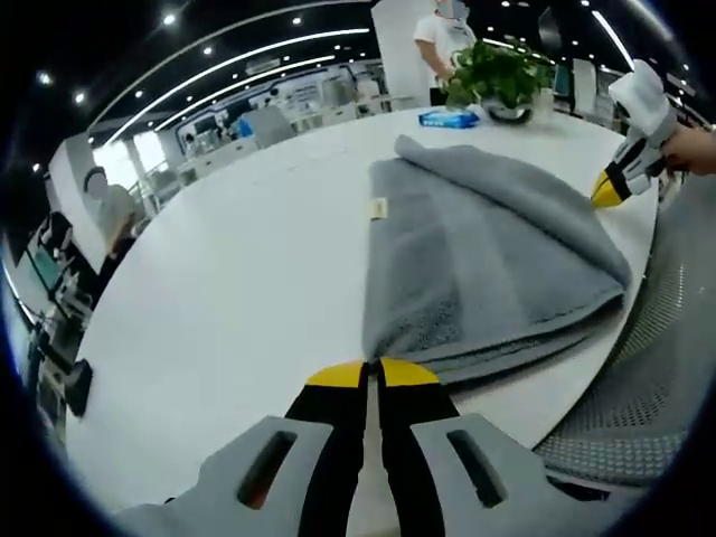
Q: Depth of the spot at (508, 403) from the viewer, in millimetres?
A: 89 millimetres
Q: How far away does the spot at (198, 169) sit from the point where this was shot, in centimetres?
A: 202.8 centimetres
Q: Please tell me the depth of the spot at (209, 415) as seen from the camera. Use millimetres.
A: 106 millimetres
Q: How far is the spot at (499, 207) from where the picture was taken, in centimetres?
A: 20.0 centimetres
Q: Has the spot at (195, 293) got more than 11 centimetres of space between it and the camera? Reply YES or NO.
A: YES
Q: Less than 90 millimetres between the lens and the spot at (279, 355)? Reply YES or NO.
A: NO
